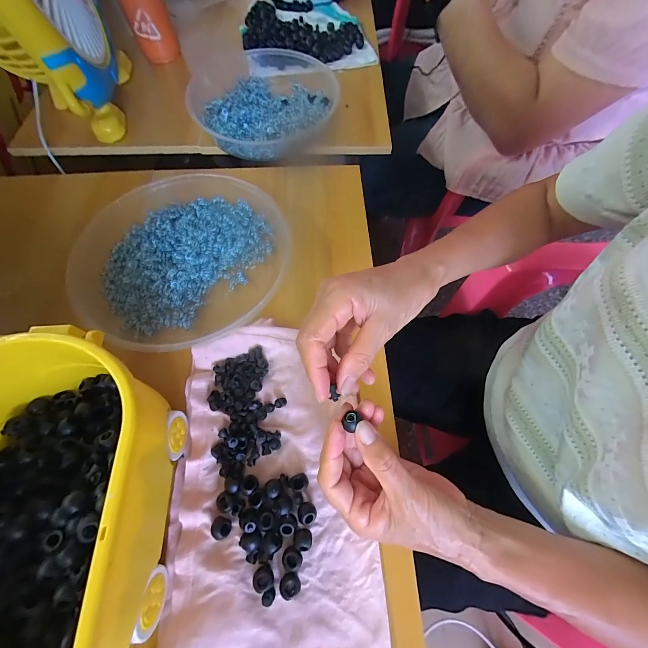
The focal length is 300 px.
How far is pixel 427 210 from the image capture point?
672 mm

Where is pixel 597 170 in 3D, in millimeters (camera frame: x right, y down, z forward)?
(230, -129, 249)

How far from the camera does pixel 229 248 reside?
0.355 meters

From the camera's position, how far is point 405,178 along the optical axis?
24.32 inches

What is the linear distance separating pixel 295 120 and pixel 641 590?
619 millimetres

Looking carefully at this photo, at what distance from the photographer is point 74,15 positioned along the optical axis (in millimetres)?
396

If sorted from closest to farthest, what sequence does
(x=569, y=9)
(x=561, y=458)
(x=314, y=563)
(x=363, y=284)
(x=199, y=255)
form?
(x=363, y=284) → (x=314, y=563) → (x=561, y=458) → (x=199, y=255) → (x=569, y=9)

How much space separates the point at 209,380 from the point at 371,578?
215 millimetres

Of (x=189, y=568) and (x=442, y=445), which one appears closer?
(x=189, y=568)

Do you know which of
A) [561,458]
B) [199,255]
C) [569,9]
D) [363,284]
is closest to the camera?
[363,284]

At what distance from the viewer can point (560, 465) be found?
0.899 feet

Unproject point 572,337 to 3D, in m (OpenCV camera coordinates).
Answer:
(0.218, 0.012, 0.259)

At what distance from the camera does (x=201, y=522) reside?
0.792 ft

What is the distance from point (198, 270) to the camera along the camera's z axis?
339mm

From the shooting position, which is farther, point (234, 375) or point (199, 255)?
point (199, 255)

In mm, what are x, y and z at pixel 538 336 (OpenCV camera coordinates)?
(213, 12, 293)

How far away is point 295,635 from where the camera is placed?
0.704ft

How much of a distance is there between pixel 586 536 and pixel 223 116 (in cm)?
65.7

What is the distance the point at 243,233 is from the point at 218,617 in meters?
0.358

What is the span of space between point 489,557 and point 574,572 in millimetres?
84

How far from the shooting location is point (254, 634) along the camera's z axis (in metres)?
0.213

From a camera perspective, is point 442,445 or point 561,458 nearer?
point 561,458

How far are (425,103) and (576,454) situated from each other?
683 millimetres
